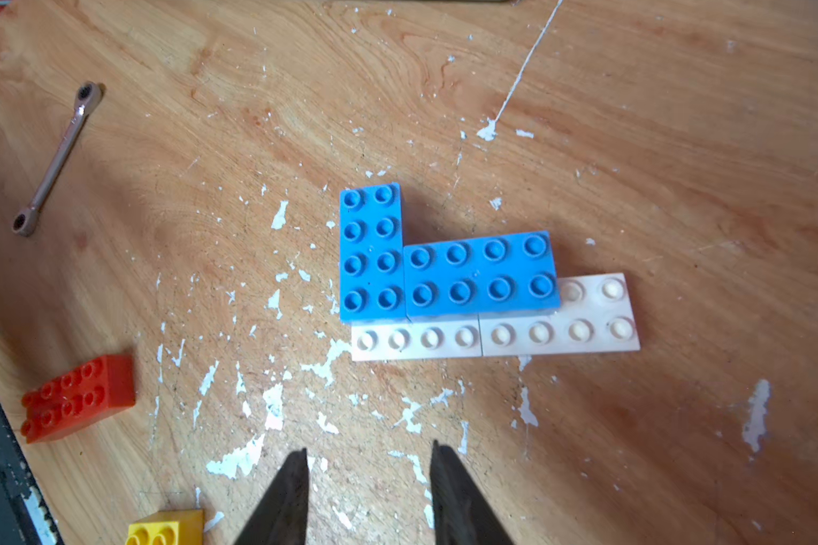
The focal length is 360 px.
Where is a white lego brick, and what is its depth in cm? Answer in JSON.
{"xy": [589, 325], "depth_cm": 16.3}
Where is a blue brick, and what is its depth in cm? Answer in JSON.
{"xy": [485, 274], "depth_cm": 15.7}
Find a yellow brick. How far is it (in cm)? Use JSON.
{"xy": [164, 536], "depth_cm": 18.3}
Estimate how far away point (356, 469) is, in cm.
18.9
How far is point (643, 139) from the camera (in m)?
0.197
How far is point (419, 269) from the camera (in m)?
0.162
